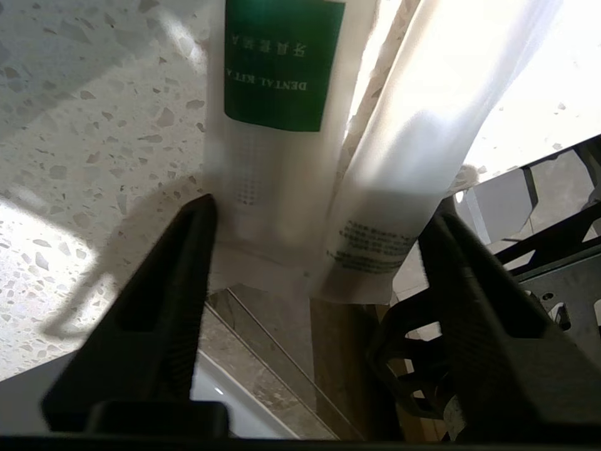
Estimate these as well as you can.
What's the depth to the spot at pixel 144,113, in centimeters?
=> 11.7
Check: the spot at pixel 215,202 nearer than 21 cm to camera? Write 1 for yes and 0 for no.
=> 1
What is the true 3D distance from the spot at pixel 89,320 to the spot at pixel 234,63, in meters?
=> 0.125
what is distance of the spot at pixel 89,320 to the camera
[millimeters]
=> 164
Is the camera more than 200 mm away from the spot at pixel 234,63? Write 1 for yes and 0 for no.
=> 0
